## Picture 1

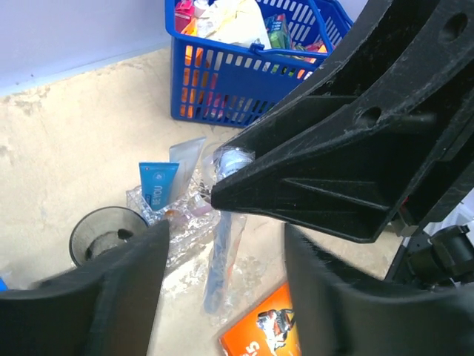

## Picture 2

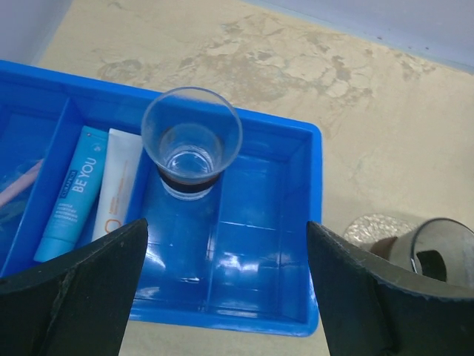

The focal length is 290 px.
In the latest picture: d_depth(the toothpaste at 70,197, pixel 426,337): 22.4 cm.
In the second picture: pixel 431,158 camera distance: 42.2 cm.
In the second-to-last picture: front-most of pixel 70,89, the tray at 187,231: The tray at 187,231.
